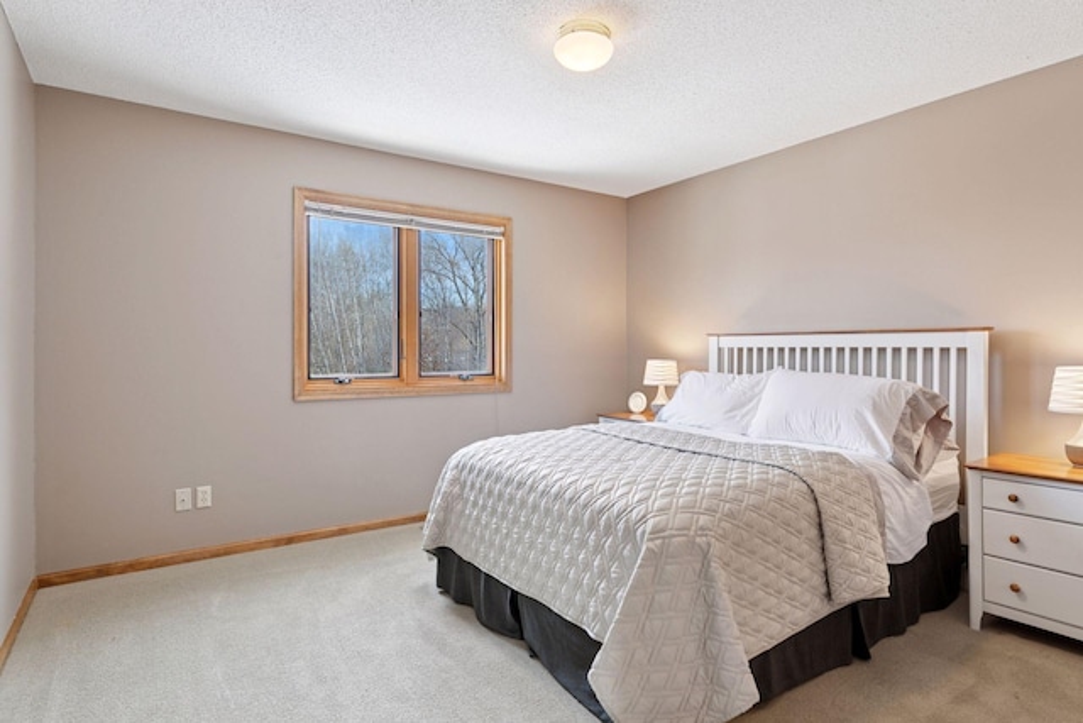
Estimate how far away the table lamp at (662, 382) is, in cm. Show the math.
Endpoints: (657, 358), (657, 413)
Real size: about 38.9 cm
Size in pixels = 413 - 358 = 55 px
Focal length: about 600 px
Distance = focal length * real size / size in pixels = 600 * 38.9 / 55 = 424.4 cm
